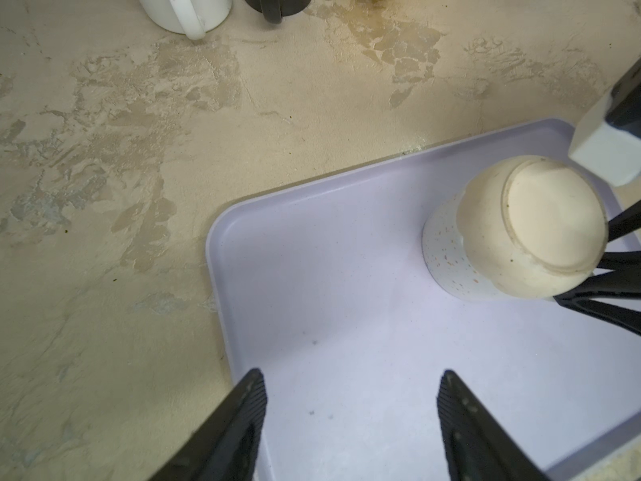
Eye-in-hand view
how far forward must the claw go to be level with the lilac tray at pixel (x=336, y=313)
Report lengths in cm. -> 10.7 cm.
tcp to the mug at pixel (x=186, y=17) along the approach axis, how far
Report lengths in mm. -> 206 mm.
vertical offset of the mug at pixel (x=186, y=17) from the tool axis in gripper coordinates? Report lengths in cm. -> Up by 13.5 cm.
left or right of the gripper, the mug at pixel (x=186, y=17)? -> Left.
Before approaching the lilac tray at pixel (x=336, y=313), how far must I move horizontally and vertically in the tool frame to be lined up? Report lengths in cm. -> Left by 1.3 cm, then down by 6.5 cm.
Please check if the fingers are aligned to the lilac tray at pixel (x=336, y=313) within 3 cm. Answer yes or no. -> No.
